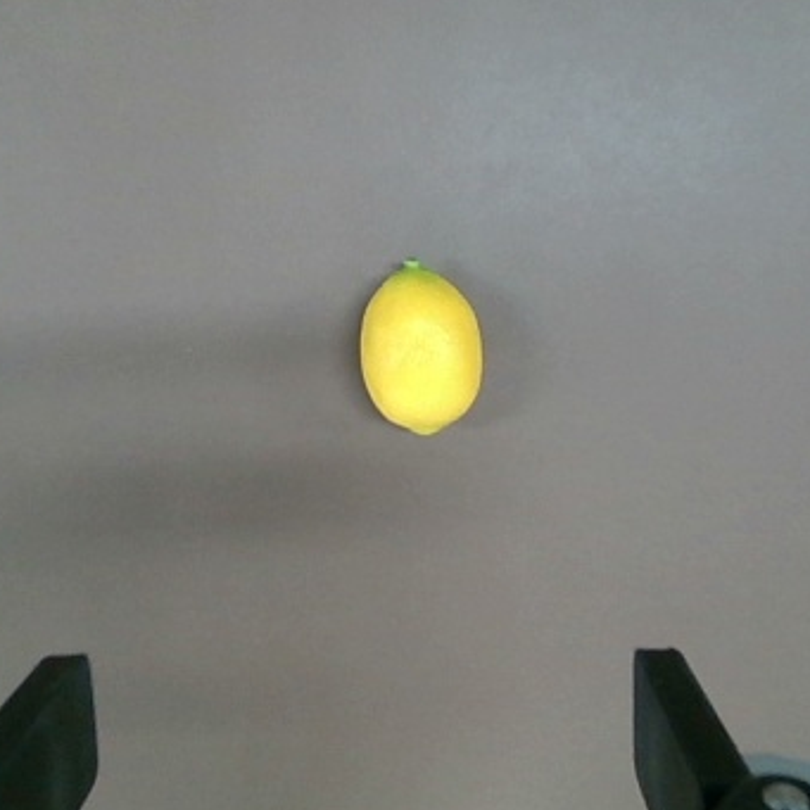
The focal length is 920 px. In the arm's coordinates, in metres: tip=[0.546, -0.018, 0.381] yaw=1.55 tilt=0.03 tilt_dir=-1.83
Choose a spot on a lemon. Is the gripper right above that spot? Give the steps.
Lemon: at (424, 343)
Spot straight below the gripper: (418, 375)
Offset right in the image ≈ 0.004 m
Offset up in the image ≈ 0.018 m
Image right, in the arm's axes = (cos(yaw), sin(yaw)) = (cos(1.55), sin(1.55)) = (0.021, 1.000)
Image up, in the arm's axes = (-sin(yaw), cos(yaw)) = (-1.000, 0.021)
Move = offset right × image right + offset up × image up = 0.004 × (0.021, 1.000) + 0.018 × (-1.000, 0.021) = (-0.018, 0.004) m
New position = tip + move = (0.546, -0.018) + (-0.018, 0.004) = (0.528, -0.014) m
Length of the move = √((-0.018)² + 0.004²) = 0.018 m
Lined up (within 0.02 m)? 0.018 < 0.02, so yes
